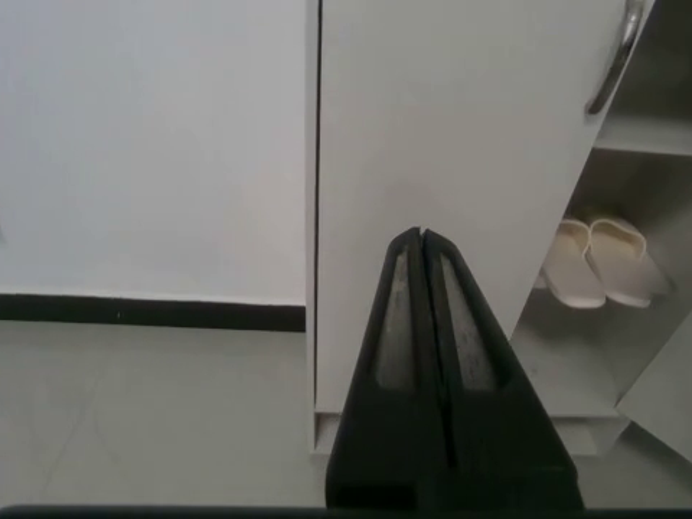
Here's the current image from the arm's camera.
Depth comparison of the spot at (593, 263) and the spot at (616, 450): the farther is the spot at (616, 450).
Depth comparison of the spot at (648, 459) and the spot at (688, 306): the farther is the spot at (648, 459).
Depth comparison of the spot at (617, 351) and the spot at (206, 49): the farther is the spot at (617, 351).
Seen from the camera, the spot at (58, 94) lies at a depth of 589 mm.
